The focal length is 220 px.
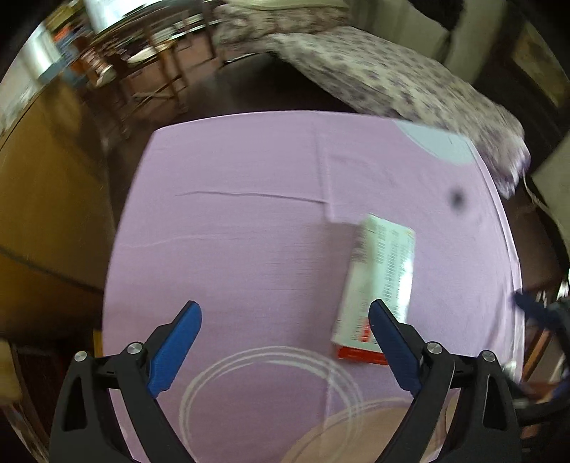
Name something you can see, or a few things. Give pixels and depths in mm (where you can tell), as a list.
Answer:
- wooden cabinet (43, 185)
- floral cover (392, 78): 515 mm
- purple tablecloth (249, 221): 187 mm

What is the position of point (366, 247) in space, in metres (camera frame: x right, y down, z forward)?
(0.063, 0.004, 0.163)

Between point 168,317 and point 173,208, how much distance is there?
10.4cm

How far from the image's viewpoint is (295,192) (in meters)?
0.195

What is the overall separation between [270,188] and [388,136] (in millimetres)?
160

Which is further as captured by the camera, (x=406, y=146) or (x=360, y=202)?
(x=406, y=146)

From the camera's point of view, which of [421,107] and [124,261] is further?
[421,107]

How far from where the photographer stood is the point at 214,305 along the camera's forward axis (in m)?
0.162

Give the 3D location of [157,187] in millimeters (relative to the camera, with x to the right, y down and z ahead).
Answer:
(-141, -61, 206)

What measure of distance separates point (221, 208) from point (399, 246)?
15.7cm

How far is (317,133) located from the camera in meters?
0.223

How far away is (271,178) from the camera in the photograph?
7.94 inches

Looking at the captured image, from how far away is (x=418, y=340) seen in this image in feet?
0.232

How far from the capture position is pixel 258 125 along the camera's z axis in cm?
23.0

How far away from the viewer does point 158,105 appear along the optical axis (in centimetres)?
105.5

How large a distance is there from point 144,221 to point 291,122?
19.8 cm

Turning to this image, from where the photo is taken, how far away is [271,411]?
0.131 metres

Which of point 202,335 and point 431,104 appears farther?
point 431,104
